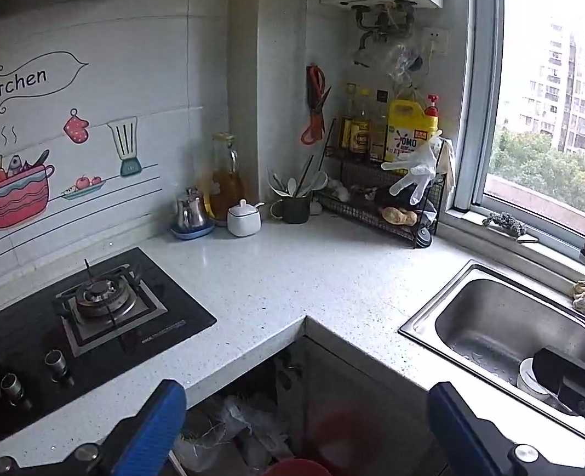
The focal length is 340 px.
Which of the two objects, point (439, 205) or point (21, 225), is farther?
point (439, 205)

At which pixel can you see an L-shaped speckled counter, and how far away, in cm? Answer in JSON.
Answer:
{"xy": [277, 278], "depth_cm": 71.2}

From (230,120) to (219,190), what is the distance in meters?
0.223

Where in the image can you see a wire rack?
[386,196]

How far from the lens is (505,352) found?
722 millimetres

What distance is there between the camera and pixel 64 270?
2.341ft

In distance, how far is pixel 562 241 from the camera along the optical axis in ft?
2.354

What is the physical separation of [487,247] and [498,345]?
271mm

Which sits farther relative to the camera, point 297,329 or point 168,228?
point 168,228

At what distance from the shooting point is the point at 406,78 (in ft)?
2.675

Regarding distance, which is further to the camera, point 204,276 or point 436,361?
point 204,276

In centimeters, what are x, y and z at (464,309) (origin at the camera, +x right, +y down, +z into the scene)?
(43.2, 16.6, 74.4)

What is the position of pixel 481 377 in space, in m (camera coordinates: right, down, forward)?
(0.309, 0.216, 0.446)

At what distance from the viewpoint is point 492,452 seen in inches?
2.36

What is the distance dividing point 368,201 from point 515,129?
1.623 ft

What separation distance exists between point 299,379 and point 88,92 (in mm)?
857

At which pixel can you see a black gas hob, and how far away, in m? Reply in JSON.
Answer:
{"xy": [106, 316], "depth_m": 0.565}

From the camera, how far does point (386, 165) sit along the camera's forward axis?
2.687 ft

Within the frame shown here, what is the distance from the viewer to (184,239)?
88.0cm

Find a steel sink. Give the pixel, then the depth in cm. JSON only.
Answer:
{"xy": [490, 316], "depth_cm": 74.9}

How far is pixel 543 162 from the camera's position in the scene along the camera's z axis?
2.379ft
